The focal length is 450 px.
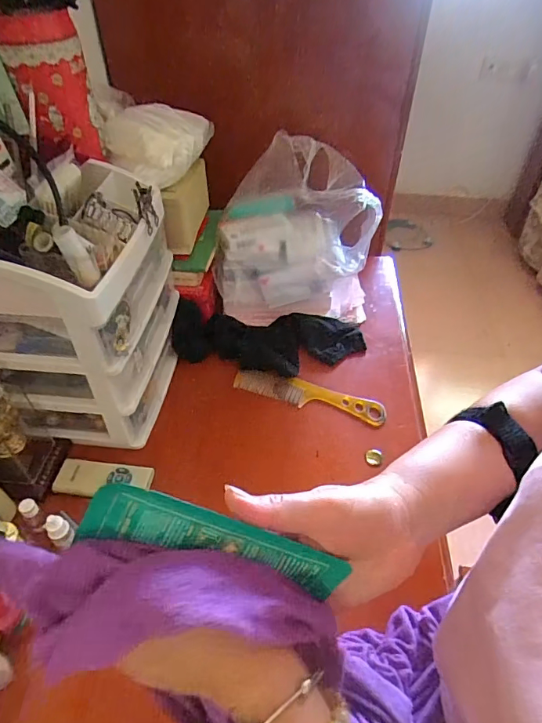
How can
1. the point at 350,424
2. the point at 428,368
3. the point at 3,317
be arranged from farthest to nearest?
the point at 428,368
the point at 350,424
the point at 3,317

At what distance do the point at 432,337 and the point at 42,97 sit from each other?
6.152ft

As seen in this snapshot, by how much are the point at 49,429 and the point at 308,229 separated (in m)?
0.45

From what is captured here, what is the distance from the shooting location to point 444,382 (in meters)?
2.02

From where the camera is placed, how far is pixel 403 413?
1.940 ft

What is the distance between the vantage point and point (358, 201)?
1.863 feet

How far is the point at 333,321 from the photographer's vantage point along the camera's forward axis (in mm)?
715

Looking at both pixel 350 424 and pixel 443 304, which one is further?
pixel 443 304

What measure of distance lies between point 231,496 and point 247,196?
22.15 inches

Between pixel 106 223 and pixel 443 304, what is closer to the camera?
pixel 106 223

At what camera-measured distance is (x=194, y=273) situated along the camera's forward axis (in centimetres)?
68.1

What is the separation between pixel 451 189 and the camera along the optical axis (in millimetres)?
2413

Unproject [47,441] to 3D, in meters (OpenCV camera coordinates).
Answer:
(-0.266, 0.095, 0.539)

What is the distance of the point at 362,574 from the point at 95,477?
366 mm

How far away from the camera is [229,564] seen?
0.23 m

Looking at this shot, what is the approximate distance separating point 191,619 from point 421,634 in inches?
11.67

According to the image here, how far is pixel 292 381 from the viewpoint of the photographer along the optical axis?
63.7 centimetres

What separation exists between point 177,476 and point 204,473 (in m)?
0.03

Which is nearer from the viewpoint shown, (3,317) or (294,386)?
(3,317)

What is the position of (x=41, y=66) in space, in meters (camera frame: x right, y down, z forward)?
(-0.251, -0.322, 0.495)

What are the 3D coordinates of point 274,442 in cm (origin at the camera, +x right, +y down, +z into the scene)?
(0.4, 10.2, 57.3)

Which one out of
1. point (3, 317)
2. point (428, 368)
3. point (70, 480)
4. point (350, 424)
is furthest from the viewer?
point (428, 368)

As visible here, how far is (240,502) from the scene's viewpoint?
0.790 ft
